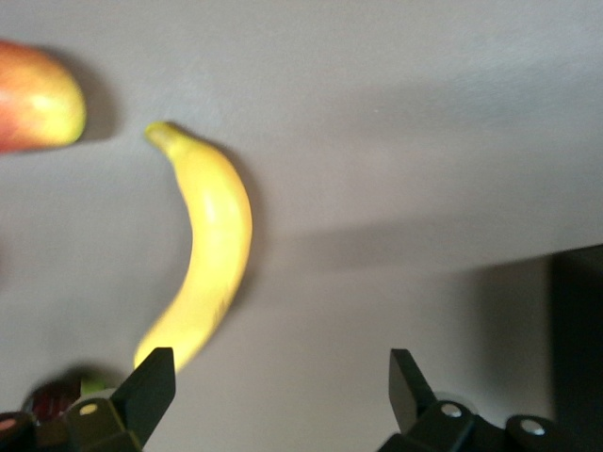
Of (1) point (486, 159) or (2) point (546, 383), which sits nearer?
(1) point (486, 159)

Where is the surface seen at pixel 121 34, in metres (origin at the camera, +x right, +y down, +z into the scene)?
(-0.118, -0.126, 0.232)

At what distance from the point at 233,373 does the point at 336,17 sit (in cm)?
27.7

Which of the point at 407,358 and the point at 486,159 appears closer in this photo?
the point at 407,358

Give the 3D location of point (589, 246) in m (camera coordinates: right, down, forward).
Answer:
(0.206, 0.012, 0.261)

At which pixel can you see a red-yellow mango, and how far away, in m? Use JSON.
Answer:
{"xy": [38, 93], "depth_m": 0.203}

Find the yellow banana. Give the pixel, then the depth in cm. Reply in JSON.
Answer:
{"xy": [208, 250], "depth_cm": 23.6}

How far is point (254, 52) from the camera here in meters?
0.233

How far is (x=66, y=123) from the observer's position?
215mm

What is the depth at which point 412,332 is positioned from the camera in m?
0.288

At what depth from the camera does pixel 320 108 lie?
242 mm

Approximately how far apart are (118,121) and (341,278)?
0.634ft

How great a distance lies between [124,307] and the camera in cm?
29.1

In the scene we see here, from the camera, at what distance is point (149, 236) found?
274mm

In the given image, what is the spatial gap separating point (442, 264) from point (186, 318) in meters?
0.189

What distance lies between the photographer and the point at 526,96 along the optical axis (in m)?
0.234

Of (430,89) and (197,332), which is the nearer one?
(430,89)

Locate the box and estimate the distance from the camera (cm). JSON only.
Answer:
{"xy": [577, 348], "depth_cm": 24.3}

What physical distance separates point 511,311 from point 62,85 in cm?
34.1

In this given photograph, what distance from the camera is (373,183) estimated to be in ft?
0.836
